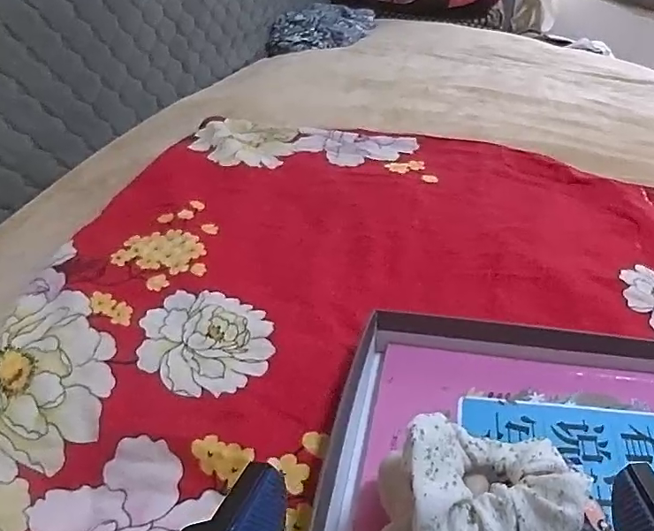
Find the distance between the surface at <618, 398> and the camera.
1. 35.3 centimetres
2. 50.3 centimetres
1.

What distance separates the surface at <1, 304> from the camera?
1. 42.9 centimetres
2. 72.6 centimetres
1.

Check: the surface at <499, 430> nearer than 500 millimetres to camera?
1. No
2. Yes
2.

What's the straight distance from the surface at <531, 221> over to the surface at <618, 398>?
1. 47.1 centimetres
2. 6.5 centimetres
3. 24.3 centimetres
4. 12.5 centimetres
3.

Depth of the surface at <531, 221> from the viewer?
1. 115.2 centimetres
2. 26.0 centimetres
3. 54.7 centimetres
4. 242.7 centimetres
3.

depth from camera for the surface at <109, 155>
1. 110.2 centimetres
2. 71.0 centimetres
2.

